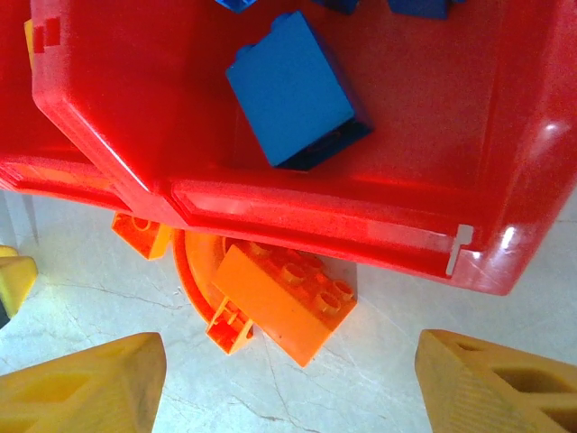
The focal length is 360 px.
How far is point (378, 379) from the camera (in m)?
0.144
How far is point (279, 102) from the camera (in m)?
0.112
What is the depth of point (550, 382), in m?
0.067
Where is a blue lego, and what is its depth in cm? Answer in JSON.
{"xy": [303, 116], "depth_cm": 11.0}
